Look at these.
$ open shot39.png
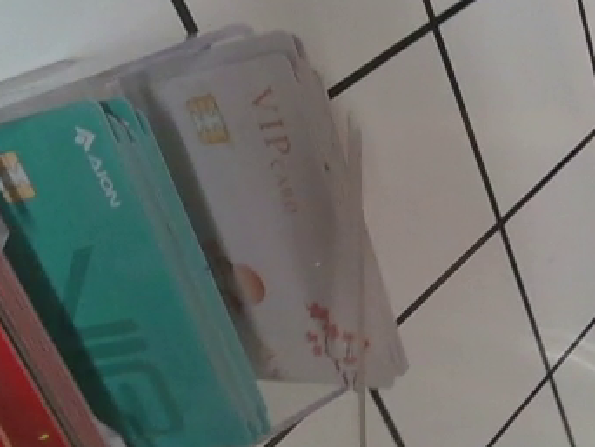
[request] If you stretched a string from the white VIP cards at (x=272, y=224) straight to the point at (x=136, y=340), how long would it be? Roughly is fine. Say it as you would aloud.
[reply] four centimetres
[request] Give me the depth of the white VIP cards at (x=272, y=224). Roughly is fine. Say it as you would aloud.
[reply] seventeen centimetres
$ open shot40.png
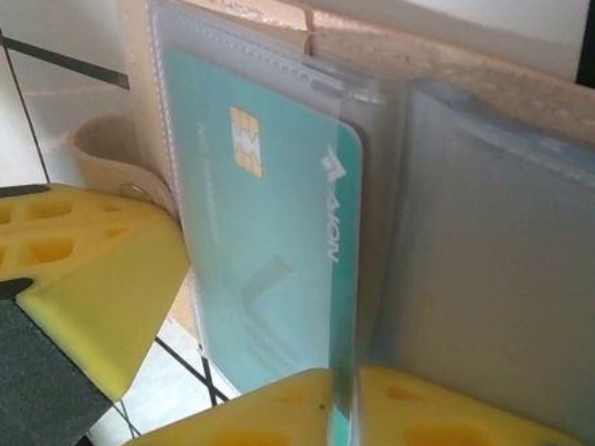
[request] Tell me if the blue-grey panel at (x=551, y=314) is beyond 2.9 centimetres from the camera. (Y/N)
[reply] Y
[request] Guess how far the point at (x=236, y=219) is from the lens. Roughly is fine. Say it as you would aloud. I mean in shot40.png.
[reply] eleven centimetres
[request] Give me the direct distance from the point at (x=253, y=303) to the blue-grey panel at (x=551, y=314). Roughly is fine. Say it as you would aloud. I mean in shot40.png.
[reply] seven centimetres
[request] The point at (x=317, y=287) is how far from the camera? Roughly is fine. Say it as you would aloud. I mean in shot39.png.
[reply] seventeen centimetres
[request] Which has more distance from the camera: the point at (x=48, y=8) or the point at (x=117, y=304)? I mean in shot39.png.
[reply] the point at (x=48, y=8)
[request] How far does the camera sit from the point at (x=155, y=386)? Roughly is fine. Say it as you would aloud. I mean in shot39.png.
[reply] seventeen centimetres
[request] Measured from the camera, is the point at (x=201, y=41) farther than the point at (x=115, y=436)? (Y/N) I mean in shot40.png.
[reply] N
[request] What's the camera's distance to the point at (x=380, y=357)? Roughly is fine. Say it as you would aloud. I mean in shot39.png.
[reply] eighteen centimetres
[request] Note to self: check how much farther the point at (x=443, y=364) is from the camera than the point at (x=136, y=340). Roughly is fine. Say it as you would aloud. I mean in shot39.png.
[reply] fourteen centimetres
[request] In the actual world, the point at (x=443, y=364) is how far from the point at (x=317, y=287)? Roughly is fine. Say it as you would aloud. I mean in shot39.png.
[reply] sixteen centimetres
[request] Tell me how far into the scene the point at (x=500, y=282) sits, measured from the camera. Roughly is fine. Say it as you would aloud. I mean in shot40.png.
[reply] seven centimetres
